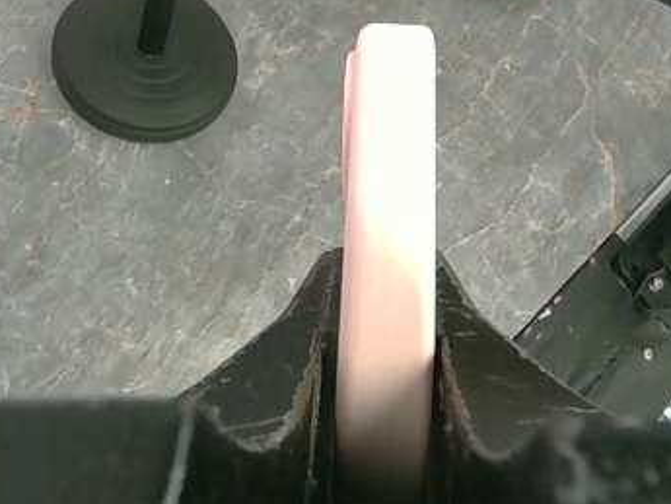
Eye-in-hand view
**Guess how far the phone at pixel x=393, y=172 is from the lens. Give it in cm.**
10 cm

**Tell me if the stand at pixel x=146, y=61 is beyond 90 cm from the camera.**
nope

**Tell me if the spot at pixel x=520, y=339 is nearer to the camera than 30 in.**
yep

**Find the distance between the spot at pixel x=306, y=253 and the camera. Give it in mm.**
486 mm

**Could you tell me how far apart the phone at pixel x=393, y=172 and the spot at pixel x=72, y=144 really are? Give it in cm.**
39 cm

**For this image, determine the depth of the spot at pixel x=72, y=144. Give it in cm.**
46 cm

